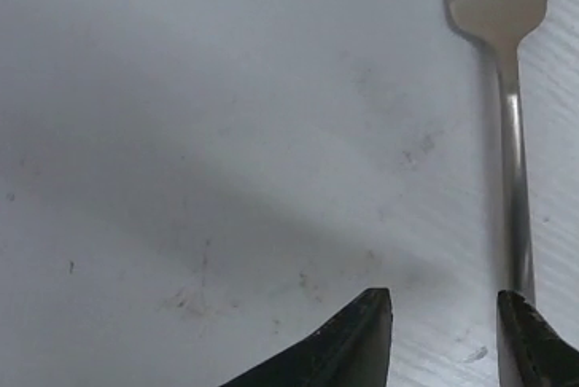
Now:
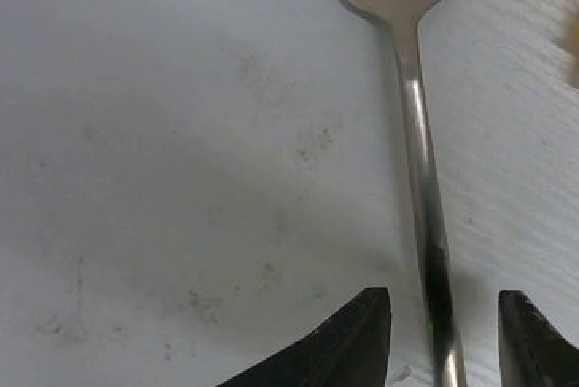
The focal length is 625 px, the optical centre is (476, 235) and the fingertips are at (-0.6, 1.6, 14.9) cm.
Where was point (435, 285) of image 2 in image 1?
[518, 274]
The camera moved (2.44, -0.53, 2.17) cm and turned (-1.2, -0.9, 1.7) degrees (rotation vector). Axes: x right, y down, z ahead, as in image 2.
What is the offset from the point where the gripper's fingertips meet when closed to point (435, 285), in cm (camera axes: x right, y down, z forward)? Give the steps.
Same point in image 1: (518, 274)
Lens distortion: small
Corrected for the turn = (518, 274) rotated by (1.2, 0.9, -1.7) degrees = (529, 260)
Disparity in x = 529 - 435 = 94 px
Pixels from centre = 529 - 476 = 53 px
Depth = (focal length · move right - pixels from centre · move ahead) / disparity = (625 · 2.44 - 53 · 2.17) / 94 = (1525 - 115.01) / 94 = 1409.99 / 94 = 15.0 cm
Right of the camera = (x - centre x) · depth / focal length = (435 - 476) · 15.0 / 625 = -1.0 cm
Down from the camera = (y - centre y) · depth / focal length = (285 - 235) · 15.0 / 625 = 1.2 cm
From the fingertips = (right, down, depth) - fingertips = (-1.0, 1.2, 15.0) - (-0.6, 1.6, 14.9) = (-0.4, -0.4, 0.1) cm
Between the fingers? yes
